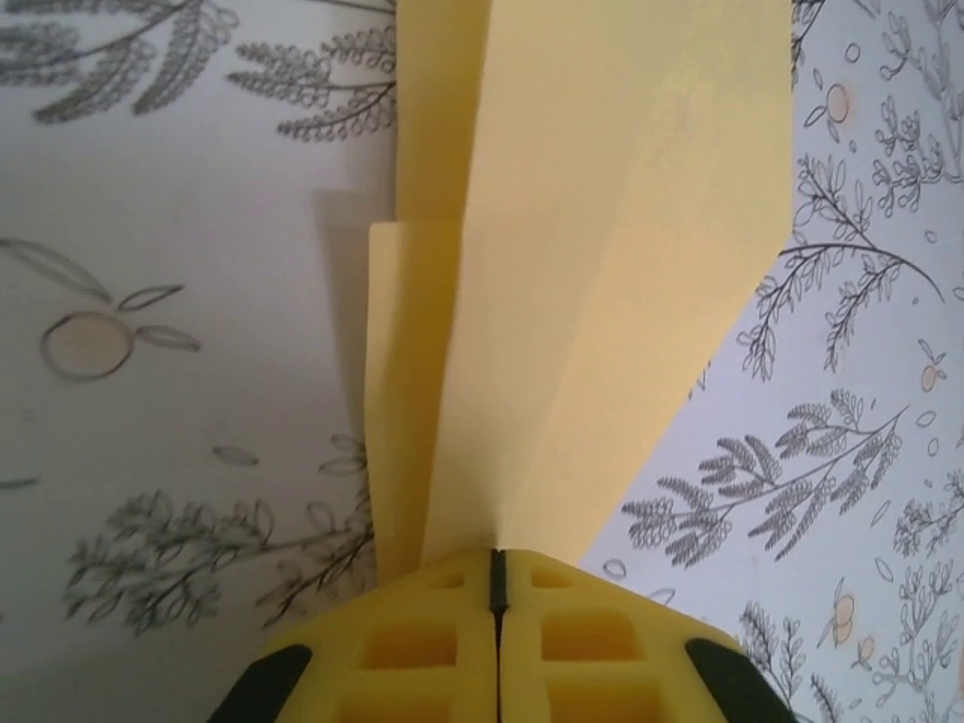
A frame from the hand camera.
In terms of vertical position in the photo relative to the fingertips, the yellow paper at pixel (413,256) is further up.
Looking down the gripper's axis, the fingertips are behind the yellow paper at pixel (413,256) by 1.1 centimeters.
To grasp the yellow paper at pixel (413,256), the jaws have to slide left.
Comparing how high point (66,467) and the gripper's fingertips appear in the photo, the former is higher.
